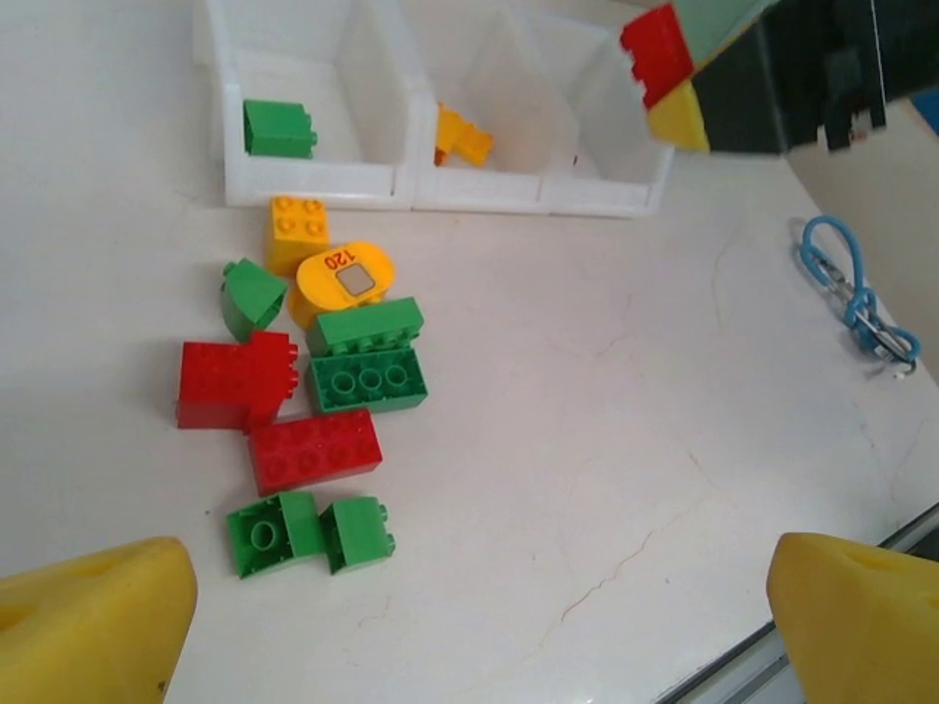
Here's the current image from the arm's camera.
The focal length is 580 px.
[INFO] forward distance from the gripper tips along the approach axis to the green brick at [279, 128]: 326 mm
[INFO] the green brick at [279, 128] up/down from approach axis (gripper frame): 41 mm up
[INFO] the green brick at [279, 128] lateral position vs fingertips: 127 mm to the left
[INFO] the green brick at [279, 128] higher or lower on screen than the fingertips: higher
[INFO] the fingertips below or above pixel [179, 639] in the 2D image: above
